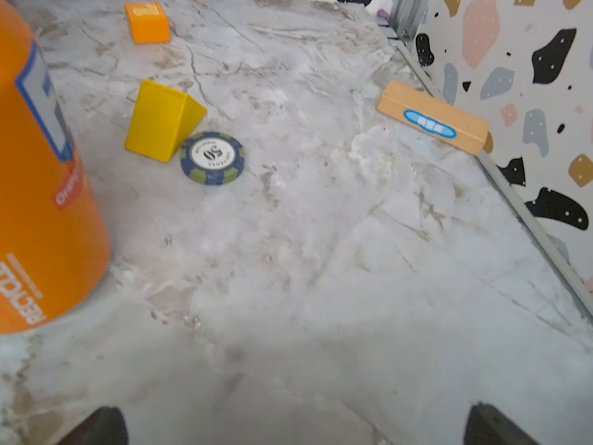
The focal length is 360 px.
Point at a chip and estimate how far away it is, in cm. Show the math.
Position in the image: (210, 151)
Edge pixels: (180, 158), (244, 158)
Span in pixels = 244 - 180 = 64 px
Actual span ~ 3.9 cm
Distance = focal length * actual span / span in pixels = 360 * 3.9 / 64 = 21.9 cm
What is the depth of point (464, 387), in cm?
17.1
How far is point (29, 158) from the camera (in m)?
0.103
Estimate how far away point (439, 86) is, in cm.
43.1
